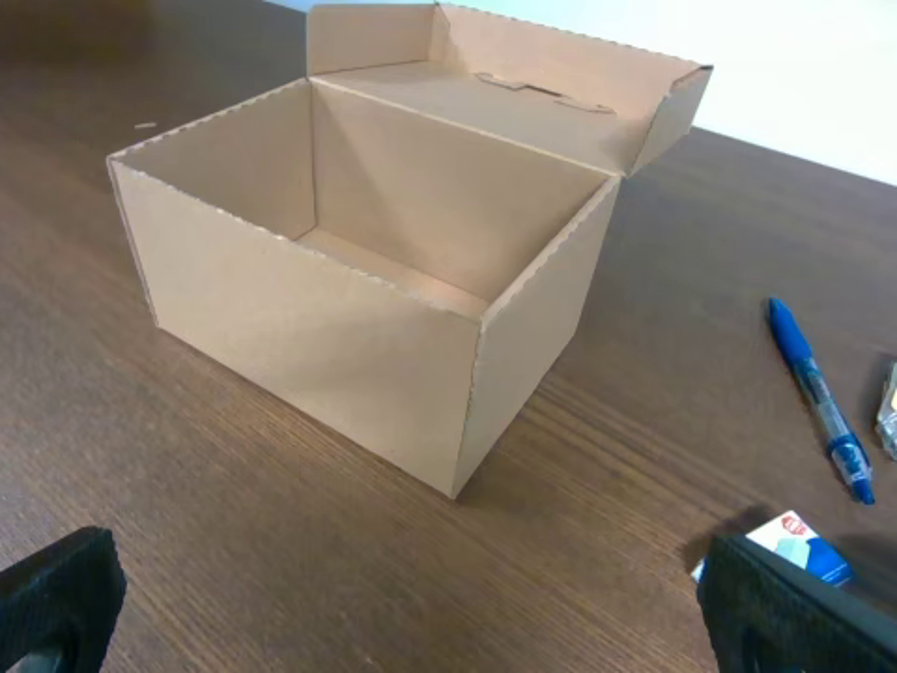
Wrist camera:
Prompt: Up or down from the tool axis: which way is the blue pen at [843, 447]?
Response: down

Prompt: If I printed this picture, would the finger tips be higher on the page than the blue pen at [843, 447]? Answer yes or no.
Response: no

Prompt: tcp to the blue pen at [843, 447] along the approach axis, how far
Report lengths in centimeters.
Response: 16.8 cm

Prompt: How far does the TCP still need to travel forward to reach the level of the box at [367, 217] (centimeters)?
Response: 31.1 cm

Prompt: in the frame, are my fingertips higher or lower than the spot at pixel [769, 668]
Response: higher

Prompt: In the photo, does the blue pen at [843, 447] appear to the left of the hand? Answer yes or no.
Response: no

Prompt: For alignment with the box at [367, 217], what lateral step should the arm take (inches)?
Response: 1.2 in left

